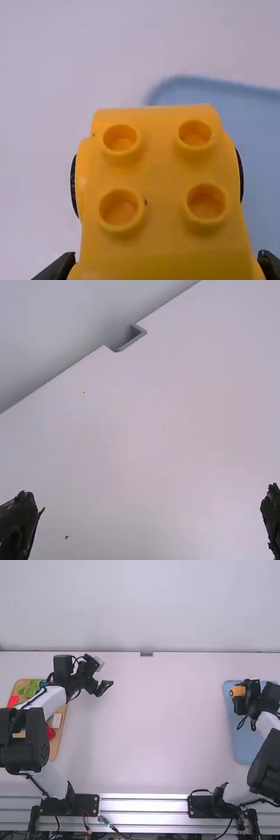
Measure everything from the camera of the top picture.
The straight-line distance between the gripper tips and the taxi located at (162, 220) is 3.3 centimetres.
